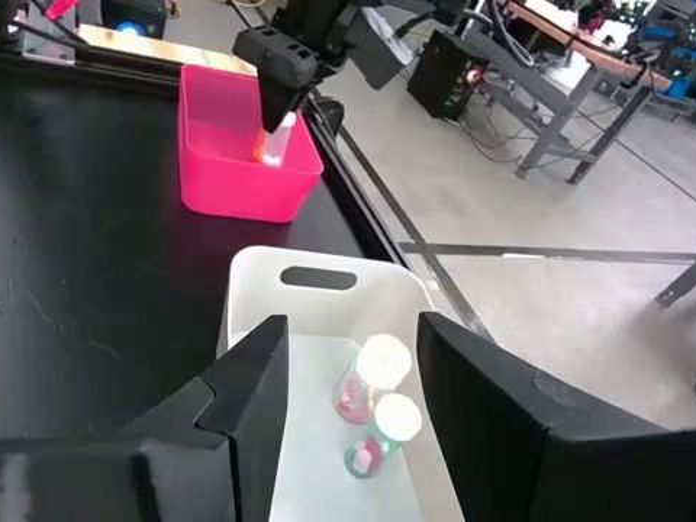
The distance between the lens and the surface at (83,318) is 305 mm.
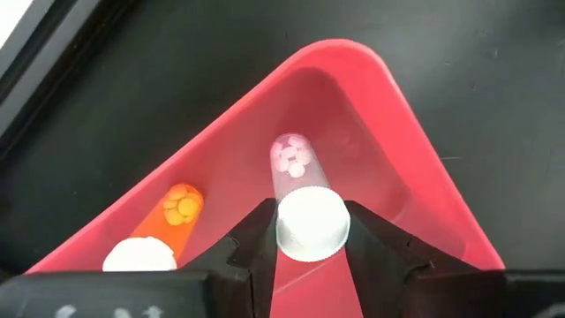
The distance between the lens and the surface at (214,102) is 151 mm.
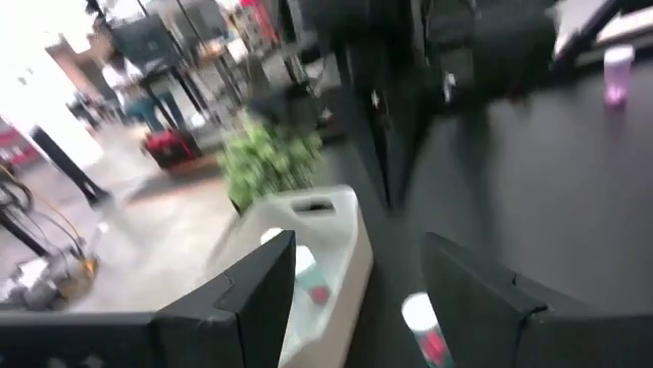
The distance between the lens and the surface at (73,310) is 2109 mm.
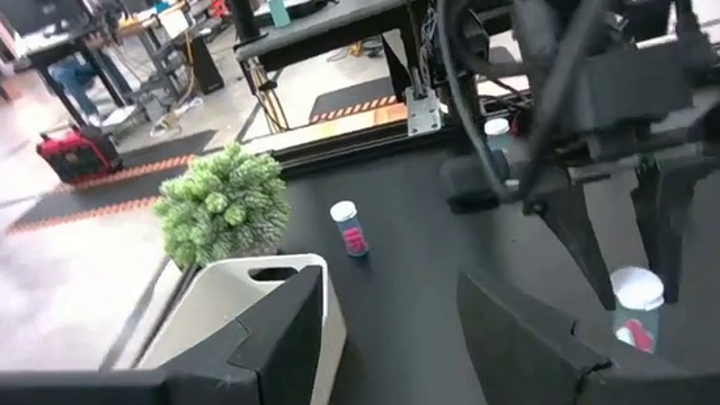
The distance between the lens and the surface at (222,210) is 434 mm.
